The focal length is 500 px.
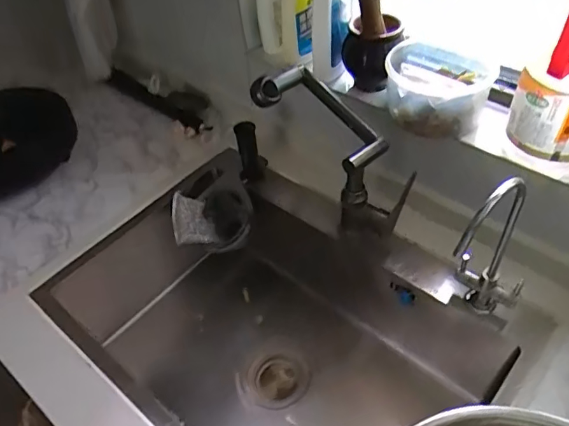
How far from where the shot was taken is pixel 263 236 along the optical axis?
89.7cm

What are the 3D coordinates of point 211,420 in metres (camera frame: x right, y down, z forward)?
(-0.117, 0.334, 0.800)

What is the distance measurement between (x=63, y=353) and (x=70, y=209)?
0.275 metres

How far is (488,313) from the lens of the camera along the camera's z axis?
0.693 metres

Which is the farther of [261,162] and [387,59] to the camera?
[261,162]

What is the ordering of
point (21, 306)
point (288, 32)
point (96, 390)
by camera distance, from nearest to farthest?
point (96, 390) < point (21, 306) < point (288, 32)

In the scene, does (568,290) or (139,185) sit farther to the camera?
(139,185)

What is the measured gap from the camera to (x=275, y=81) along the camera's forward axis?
28.83 inches

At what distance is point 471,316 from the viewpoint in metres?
0.713

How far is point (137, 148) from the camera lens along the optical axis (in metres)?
0.982

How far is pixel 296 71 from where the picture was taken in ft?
2.434

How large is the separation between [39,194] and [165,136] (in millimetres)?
251

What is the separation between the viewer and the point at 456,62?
29.76 inches

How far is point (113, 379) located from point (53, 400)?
9.6 cm

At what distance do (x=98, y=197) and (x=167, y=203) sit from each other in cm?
11.5

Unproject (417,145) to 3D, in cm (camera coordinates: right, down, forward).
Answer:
(20.8, -10.5, 77.8)

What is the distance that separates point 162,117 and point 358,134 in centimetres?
41.5

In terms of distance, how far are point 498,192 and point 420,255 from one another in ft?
1.061

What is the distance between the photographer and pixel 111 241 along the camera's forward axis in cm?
83.8

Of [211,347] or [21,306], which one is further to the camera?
[211,347]

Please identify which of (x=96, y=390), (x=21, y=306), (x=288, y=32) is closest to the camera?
(x=96, y=390)

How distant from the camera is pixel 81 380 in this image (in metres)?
0.680

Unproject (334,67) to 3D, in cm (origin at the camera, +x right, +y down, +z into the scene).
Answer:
(7.9, -23.1, 79.0)
